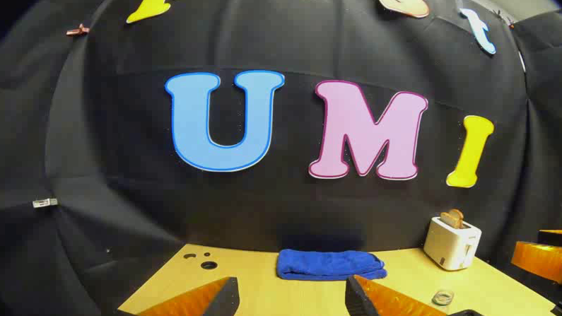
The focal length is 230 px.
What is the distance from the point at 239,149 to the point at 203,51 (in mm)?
350

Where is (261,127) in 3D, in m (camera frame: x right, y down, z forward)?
(-0.054, -0.095, 0.620)

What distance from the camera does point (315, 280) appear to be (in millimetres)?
584

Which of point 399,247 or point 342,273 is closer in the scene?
point 342,273

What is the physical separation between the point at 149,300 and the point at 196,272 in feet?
0.699

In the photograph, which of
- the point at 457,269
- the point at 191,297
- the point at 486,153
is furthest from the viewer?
the point at 486,153

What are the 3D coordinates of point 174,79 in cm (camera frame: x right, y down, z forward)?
(-30.8, -26.4, 58.1)

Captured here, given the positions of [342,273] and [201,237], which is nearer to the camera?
[342,273]

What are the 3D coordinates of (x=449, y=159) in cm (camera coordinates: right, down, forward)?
(55.8, -0.9, 61.5)

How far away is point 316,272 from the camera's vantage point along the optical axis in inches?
24.02

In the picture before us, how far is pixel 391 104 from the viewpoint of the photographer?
0.599 metres

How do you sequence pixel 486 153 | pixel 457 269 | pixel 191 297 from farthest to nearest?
pixel 486 153, pixel 457 269, pixel 191 297

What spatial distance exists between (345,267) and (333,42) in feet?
2.575

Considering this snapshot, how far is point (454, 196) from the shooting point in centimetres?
63.4

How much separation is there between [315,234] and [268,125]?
42.3 centimetres

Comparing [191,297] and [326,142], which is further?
[326,142]

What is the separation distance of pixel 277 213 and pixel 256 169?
175 millimetres

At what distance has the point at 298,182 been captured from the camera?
66.7 centimetres

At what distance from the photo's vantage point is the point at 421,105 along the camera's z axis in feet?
1.940

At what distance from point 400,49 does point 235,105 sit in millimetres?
534

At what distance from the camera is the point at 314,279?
584mm

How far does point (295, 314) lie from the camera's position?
0.424 m

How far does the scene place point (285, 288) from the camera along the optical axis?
21.63 inches
